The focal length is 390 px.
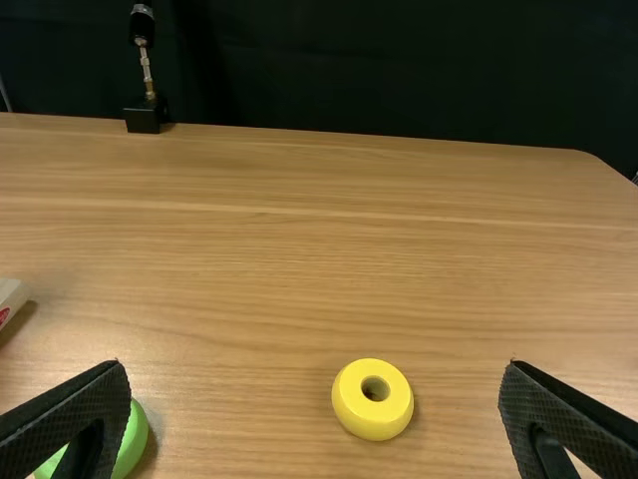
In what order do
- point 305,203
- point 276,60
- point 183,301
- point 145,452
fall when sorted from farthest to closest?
point 276,60
point 305,203
point 183,301
point 145,452

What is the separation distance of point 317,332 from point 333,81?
51.0cm

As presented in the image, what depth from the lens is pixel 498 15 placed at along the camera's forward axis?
594 mm

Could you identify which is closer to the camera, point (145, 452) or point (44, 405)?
point (44, 405)

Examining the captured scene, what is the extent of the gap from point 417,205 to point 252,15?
42.2 cm

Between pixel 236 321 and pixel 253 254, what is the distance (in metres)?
0.080

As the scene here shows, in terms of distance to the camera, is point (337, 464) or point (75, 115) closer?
point (337, 464)

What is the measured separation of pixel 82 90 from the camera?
69.7 cm

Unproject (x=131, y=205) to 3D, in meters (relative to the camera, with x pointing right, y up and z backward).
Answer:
(-0.190, 0.038, -0.404)

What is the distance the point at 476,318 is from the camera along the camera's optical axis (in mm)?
310

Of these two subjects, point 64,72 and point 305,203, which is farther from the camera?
point 64,72

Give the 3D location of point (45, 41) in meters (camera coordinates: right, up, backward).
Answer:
(-0.457, 0.342, -0.654)

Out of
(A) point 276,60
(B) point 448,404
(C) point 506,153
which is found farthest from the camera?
(A) point 276,60

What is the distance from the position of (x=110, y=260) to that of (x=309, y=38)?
1.597 feet

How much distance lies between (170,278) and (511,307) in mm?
286

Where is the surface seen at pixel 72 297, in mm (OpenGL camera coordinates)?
(-186, -44, -297)

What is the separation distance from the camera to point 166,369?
253 mm

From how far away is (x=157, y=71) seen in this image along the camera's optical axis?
2.203 feet

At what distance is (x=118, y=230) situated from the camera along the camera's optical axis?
1.212 feet

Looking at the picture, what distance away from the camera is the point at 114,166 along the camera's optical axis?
1.542 feet

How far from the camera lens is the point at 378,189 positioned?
0.470m

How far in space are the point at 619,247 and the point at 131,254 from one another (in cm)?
49.1

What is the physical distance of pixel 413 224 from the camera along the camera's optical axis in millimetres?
413
